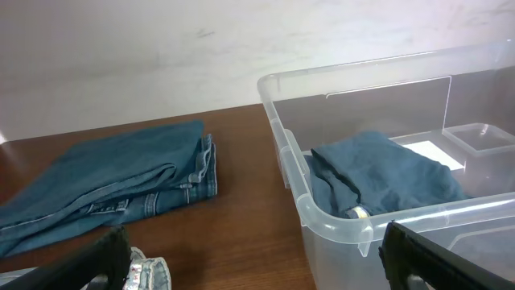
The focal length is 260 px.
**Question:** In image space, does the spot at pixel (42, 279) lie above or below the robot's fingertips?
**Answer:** In the shot, the spot at pixel (42, 279) is below the robot's fingertips.

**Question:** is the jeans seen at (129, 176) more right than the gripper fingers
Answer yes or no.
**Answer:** no

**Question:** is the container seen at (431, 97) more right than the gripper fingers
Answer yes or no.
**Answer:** yes

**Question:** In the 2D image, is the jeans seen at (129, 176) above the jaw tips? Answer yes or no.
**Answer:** Yes.

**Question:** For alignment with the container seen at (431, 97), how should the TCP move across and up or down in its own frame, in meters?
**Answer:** Move 0.269 metres right and 0.037 metres down.

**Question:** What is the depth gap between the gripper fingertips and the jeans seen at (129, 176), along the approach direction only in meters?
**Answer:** About 0.204 metres, forward only.

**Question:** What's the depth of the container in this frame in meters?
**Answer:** Somewhere near 0.402 metres.

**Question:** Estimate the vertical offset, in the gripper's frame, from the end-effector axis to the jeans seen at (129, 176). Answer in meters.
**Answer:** Shift 0.105 metres down.

